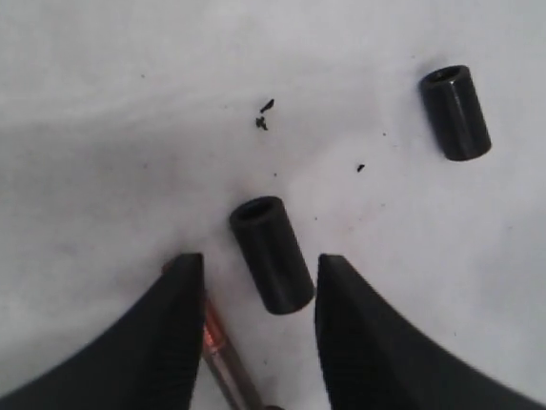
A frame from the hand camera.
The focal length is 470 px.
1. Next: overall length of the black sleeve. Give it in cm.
3.7
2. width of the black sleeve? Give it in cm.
1.7
